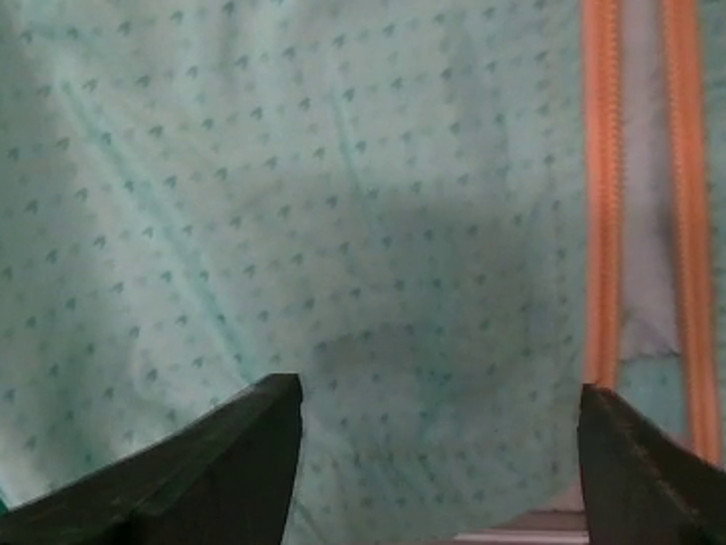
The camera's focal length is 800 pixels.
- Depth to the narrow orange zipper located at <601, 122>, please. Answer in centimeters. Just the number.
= 14.8
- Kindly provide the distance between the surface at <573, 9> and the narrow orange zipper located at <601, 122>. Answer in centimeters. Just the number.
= 2.1
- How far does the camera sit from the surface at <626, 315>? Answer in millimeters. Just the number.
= 164
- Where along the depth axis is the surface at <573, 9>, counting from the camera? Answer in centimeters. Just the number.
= 14.1
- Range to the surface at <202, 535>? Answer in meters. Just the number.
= 0.099
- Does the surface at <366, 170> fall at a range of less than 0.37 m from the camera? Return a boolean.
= true
